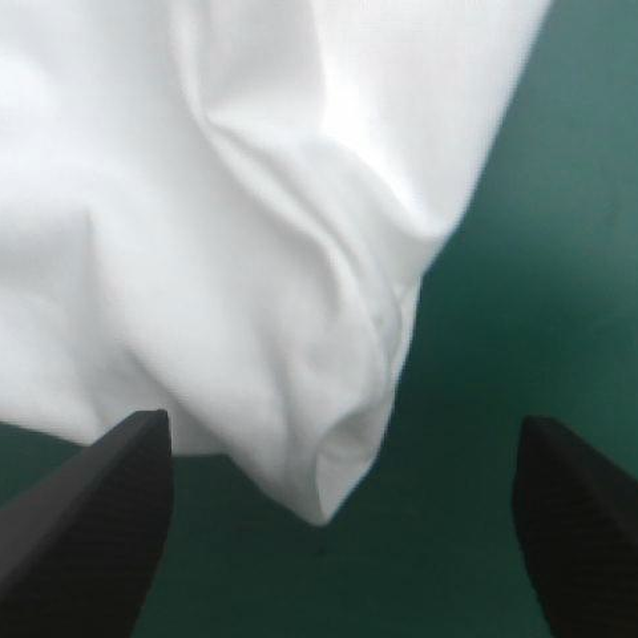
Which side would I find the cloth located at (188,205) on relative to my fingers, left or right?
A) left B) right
A) left
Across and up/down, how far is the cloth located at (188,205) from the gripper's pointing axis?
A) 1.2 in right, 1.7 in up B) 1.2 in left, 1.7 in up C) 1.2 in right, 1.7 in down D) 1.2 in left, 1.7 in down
B) 1.2 in left, 1.7 in up
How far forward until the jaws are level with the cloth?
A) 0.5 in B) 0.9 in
B) 0.9 in
